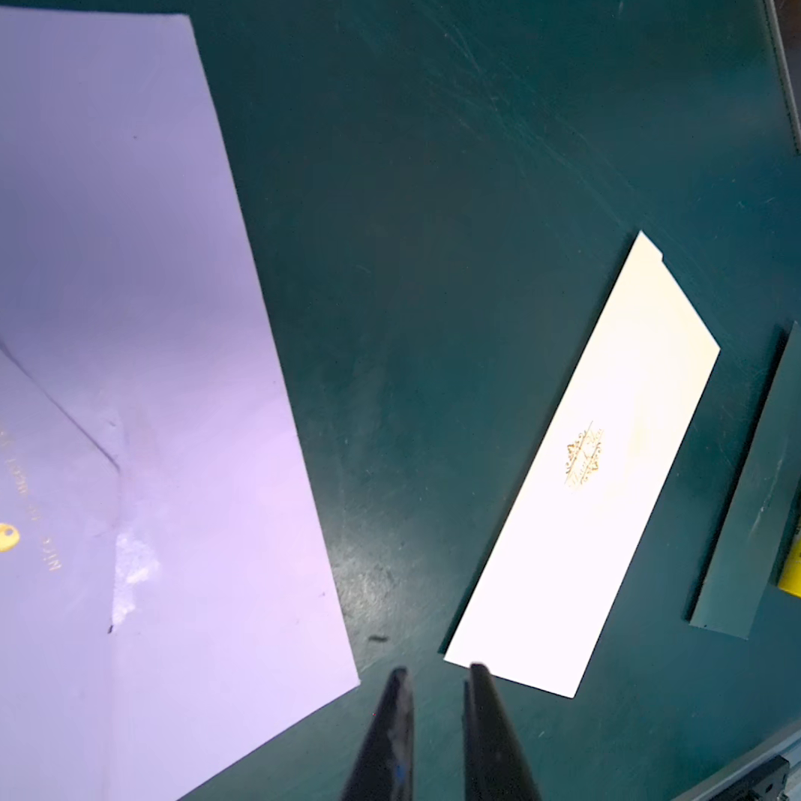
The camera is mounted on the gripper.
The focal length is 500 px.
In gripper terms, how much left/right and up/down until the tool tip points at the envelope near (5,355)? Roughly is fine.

Left by 4 inches, then up by 1 inch.

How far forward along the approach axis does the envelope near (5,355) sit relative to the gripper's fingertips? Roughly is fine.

Roughly 2 inches.

